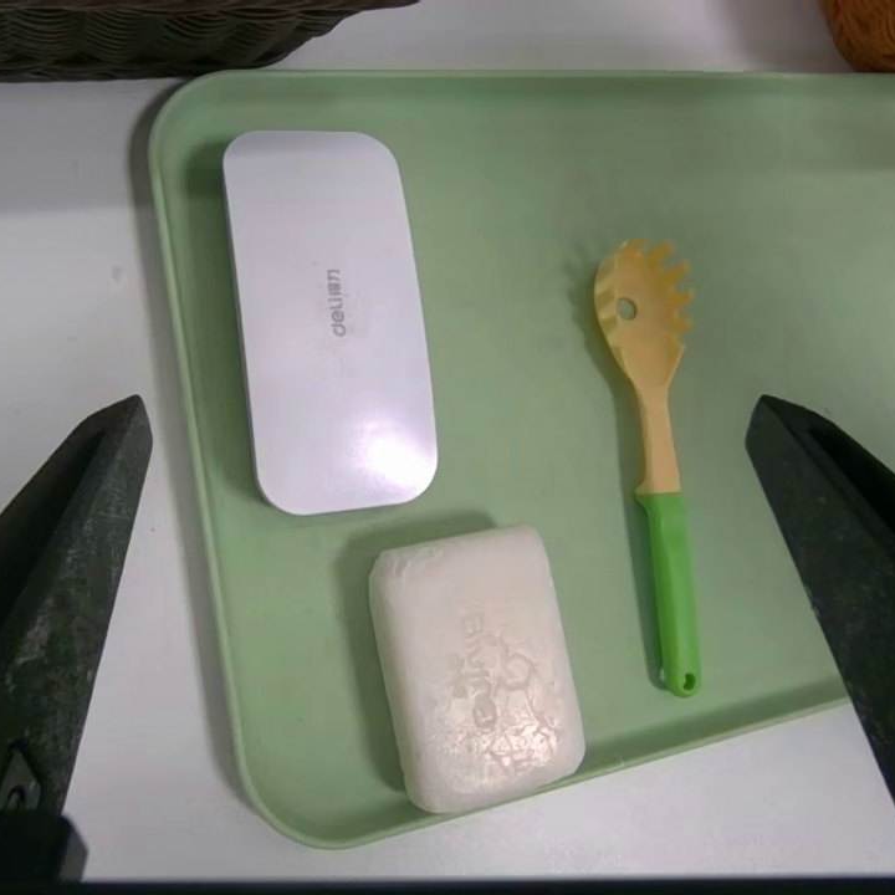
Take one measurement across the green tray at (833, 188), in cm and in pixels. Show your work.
Actual span ≈ 27.5 cm
Edges: (563, 73), (673, 751)
Span in pixels = √((673 - 563)² + (751 - 73)²) = 687 px
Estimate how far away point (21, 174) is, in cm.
27.7
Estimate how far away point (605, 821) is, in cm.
29.5
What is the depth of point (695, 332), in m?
0.34
